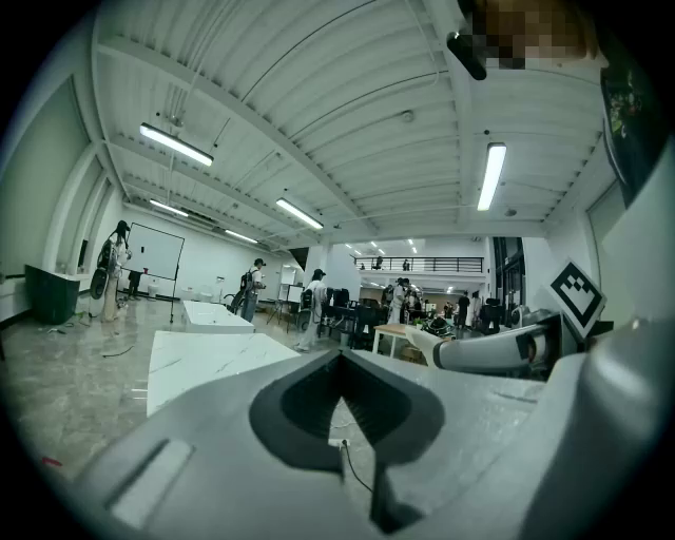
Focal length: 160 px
Q1. Where along the depth axis is the spot at (x=191, y=246), counting from the camera?
Options: 3.6 feet | 6.6 feet | 12.1 feet | 1.9 feet
A1. 12.1 feet

Q2. Out of the spot at (x=428, y=201) and the spot at (x=295, y=271), which is closer in?
Options: the spot at (x=428, y=201) | the spot at (x=295, y=271)
A2. the spot at (x=428, y=201)

Q3. Farther one, the spot at (x=479, y=326) or the spot at (x=380, y=153)?
Options: the spot at (x=479, y=326) | the spot at (x=380, y=153)
A3. the spot at (x=479, y=326)

Q4. Does the spot at (x=379, y=198) appear deeper in the image than the spot at (x=272, y=329)?
Options: Yes | No
A4. No

Q5. What's the spatial distance between the spot at (x=379, y=198) and the spot at (x=479, y=326)?
Options: 7.7 feet | 21.2 feet | 12.8 feet
A5. 21.2 feet

